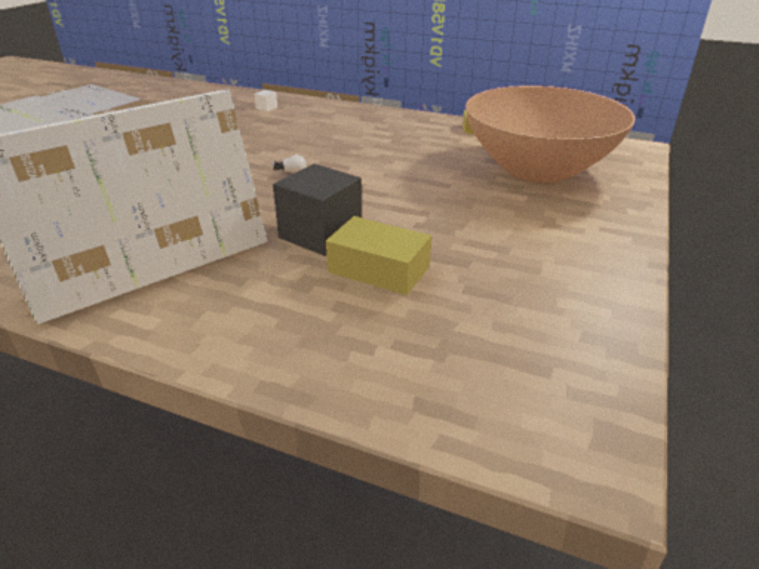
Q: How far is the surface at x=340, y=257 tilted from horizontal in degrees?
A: About 90 deg
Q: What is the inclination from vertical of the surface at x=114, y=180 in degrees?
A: About 15 deg
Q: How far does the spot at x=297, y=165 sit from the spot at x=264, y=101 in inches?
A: About 8.8 inches
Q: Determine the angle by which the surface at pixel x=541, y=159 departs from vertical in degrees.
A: About 33 deg
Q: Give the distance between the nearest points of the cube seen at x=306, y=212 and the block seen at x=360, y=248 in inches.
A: About 0.4 inches
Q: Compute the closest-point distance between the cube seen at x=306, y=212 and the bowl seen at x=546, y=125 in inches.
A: About 5.8 inches
